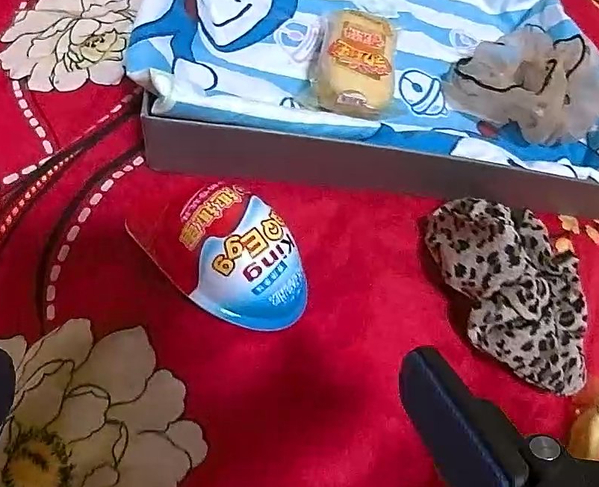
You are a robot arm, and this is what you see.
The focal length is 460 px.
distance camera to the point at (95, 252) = 0.175 metres
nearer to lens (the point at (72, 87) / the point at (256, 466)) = The point at (256, 466)
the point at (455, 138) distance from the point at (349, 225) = 0.071 metres
